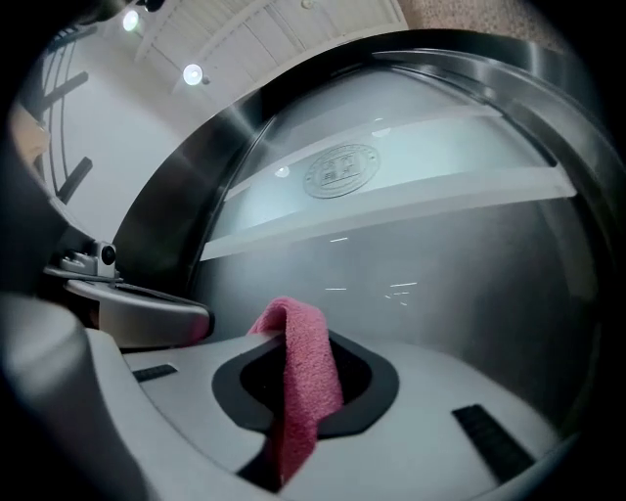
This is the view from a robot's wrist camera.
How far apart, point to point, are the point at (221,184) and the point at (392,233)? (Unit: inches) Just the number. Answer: 22.6
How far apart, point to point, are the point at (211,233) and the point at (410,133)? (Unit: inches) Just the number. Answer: 18.8
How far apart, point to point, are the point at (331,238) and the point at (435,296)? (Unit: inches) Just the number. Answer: 4.6
